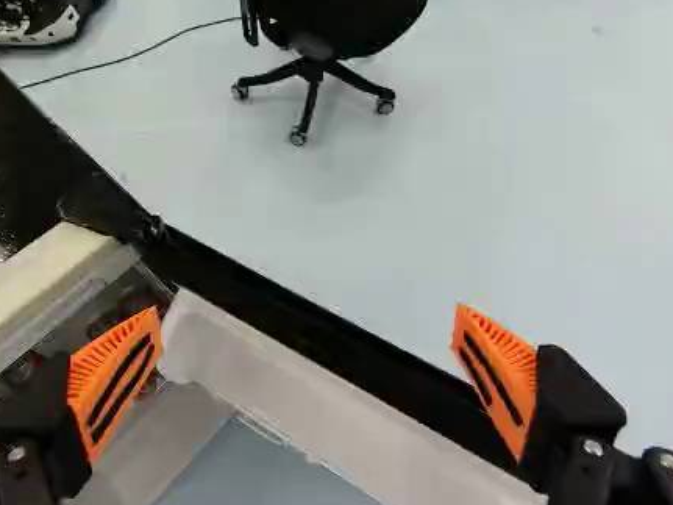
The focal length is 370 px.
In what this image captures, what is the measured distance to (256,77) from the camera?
144.9 cm

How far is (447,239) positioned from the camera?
1227mm

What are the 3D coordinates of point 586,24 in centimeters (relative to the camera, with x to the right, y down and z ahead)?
(118.5, -108.7, 179.2)

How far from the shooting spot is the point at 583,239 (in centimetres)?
124.0

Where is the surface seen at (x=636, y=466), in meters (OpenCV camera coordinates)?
(0.085, 0.061, 0.114)

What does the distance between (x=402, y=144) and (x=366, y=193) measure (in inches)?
10.70

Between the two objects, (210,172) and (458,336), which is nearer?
(458,336)

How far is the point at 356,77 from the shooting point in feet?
4.72

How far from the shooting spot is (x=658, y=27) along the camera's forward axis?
1.79 metres

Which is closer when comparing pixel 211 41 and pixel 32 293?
pixel 32 293

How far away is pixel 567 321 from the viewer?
1.11 m

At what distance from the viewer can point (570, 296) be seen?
1.15 metres

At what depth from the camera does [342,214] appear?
1269 mm

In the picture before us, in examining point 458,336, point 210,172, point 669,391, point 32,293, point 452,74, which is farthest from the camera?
point 452,74

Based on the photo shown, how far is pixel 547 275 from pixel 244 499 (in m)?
1.03

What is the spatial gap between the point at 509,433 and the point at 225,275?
219 millimetres

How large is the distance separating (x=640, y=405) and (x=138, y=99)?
6.641 feet

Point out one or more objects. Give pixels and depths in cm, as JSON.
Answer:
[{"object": "open door", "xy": [370, 460], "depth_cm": 33.8}]
